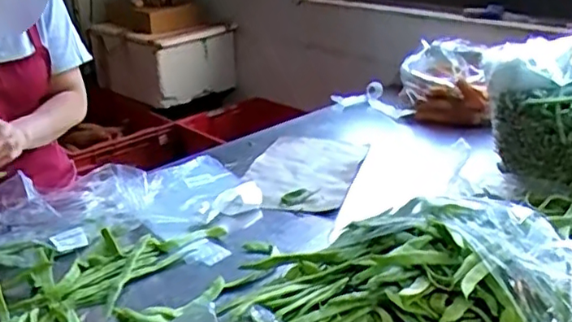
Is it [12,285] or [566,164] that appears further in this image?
[566,164]

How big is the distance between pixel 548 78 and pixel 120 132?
1.67 meters

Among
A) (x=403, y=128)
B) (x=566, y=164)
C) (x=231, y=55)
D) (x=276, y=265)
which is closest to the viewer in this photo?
(x=276, y=265)

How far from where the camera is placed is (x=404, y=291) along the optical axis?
0.78 meters

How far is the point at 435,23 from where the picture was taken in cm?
175.1

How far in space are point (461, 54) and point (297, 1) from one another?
2.676 feet

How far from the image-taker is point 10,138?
3.104 feet

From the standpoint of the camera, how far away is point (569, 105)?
1079 mm

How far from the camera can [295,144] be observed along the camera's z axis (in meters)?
1.46

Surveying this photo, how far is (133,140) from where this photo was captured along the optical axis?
213.0 cm

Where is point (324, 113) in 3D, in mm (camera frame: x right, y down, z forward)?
(105, -130, 1647)

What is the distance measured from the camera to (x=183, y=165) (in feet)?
4.41

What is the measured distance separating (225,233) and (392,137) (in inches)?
23.52

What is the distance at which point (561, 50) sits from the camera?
1141mm

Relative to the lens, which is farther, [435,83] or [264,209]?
[435,83]

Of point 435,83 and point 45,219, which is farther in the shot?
point 435,83

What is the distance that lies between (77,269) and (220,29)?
4.435ft

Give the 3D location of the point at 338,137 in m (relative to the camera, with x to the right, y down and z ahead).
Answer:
(0.133, -0.061, 1.528)

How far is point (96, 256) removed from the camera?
1.01 m

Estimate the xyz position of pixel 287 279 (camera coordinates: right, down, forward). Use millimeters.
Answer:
(2, 177, 907)

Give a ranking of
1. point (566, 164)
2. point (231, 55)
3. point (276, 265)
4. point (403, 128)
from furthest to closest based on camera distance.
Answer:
point (231, 55), point (403, 128), point (566, 164), point (276, 265)

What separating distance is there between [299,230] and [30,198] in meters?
0.47

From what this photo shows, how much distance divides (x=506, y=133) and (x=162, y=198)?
0.69 meters
